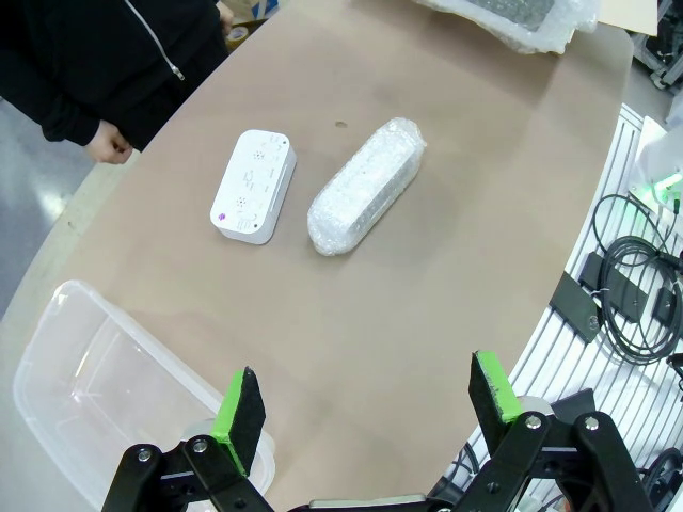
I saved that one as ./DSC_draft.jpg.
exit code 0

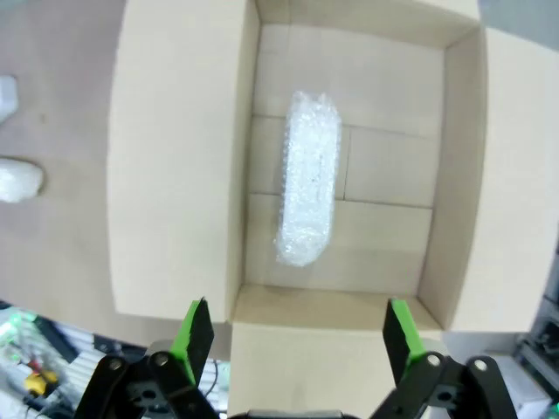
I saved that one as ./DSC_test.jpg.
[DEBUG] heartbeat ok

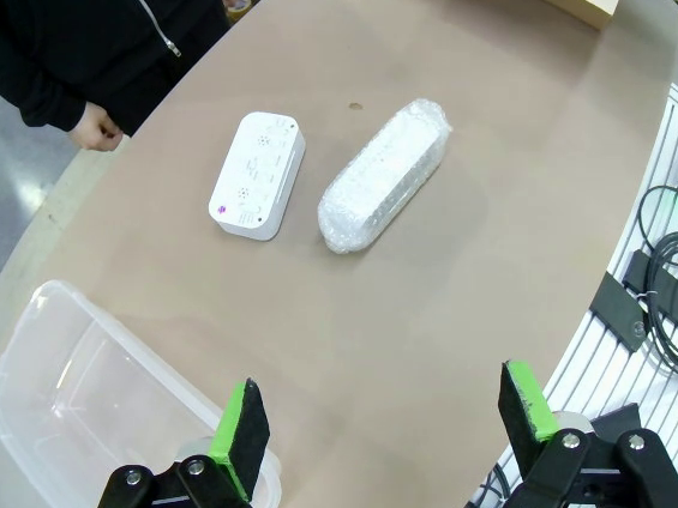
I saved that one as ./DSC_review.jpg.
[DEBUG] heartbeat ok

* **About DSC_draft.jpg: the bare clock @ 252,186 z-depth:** 0.445 meters
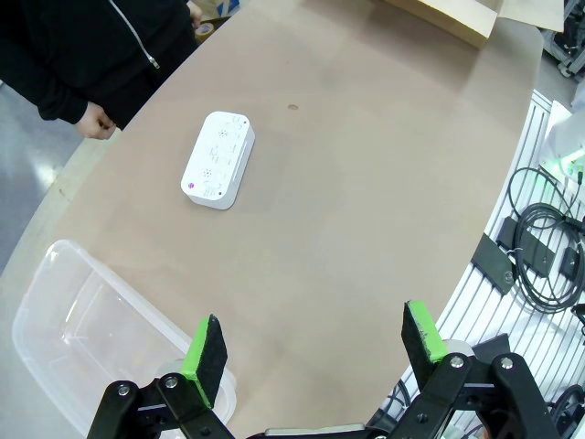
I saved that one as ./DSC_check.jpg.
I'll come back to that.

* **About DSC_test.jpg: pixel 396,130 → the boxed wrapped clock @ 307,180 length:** 0.153 meters
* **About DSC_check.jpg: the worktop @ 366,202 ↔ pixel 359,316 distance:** 0.161 meters
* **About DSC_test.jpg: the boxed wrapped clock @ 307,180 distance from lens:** 0.310 meters
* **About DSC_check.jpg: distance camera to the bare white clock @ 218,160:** 0.446 meters
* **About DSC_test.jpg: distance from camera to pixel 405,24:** 0.301 meters
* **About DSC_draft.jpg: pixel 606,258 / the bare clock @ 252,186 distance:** 0.590 meters
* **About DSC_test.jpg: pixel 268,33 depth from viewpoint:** 0.351 meters
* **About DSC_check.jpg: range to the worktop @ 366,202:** 0.467 meters
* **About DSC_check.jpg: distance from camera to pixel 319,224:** 0.464 meters
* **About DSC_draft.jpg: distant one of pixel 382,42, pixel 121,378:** Pixel 382,42
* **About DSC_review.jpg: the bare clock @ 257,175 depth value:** 0.449 meters
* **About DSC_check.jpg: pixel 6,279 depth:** 1.408 meters
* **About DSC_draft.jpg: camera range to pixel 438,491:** 0.497 meters
